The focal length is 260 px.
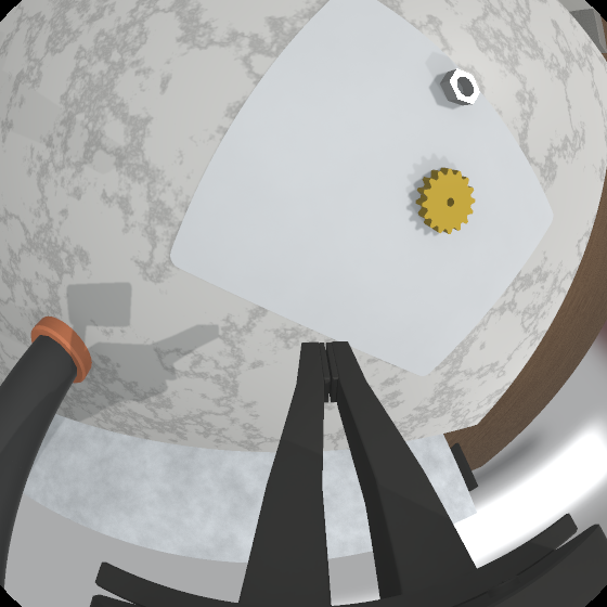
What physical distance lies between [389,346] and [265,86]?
0.250m

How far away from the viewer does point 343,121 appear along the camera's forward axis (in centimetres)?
14.0

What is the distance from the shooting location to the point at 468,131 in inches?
5.61

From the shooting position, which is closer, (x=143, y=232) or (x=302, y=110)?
(x=302, y=110)

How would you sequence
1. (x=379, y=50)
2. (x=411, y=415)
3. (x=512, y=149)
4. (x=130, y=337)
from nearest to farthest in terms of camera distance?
(x=379, y=50)
(x=512, y=149)
(x=130, y=337)
(x=411, y=415)

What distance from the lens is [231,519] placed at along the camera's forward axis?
1.093ft

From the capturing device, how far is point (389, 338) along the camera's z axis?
24.5 cm

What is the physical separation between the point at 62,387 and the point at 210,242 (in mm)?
227

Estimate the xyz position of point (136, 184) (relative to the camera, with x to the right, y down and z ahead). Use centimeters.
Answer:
(-12.1, -8.6, 14.6)

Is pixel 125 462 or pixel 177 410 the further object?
pixel 125 462

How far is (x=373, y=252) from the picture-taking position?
0.194 metres

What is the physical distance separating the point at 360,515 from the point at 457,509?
0.227 meters

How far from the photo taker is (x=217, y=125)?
0.134 metres

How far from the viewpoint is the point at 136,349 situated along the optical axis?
0.224 m

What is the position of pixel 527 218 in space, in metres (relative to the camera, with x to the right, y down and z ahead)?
(0.231, -0.088, 0.185)

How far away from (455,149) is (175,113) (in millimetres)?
206

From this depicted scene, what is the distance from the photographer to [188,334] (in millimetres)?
220
